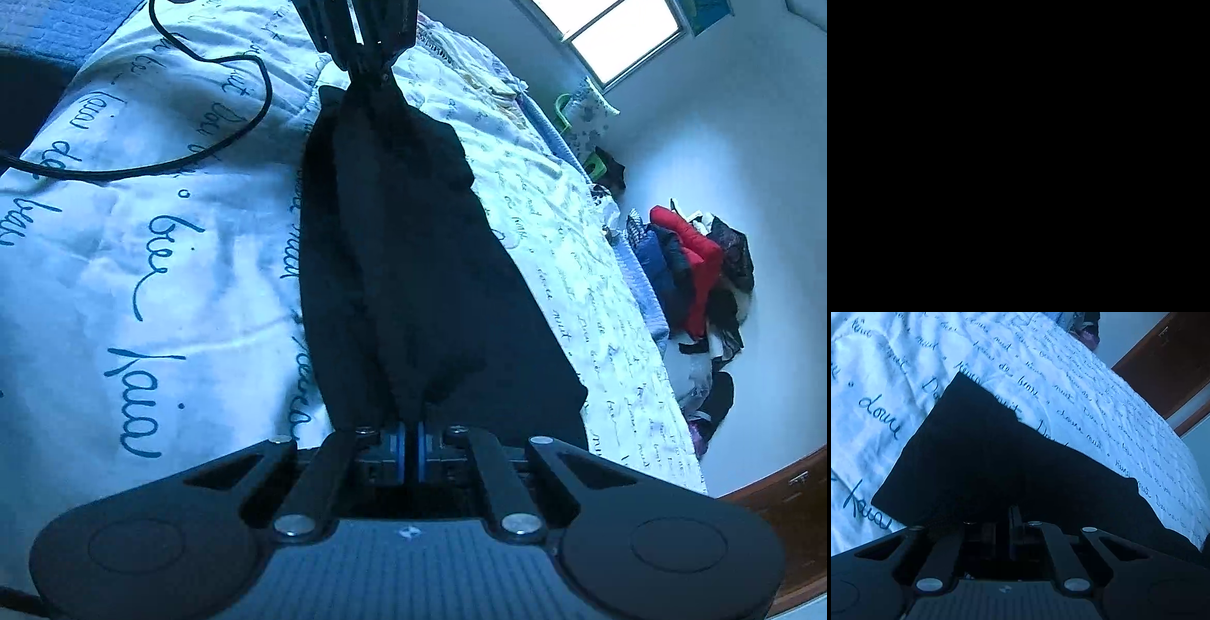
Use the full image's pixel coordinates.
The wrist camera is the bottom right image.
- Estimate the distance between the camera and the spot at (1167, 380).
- 228.7 cm
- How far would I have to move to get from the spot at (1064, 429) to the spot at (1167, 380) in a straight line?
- 263.7 cm
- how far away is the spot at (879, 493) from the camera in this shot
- 15.2 cm
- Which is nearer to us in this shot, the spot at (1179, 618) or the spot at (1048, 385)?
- the spot at (1179, 618)
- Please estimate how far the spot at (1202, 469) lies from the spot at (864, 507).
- 161.6 cm
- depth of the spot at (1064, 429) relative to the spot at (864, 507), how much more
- 20.5 cm
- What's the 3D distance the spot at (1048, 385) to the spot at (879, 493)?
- 32.2 cm
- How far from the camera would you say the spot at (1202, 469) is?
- 122.2 cm
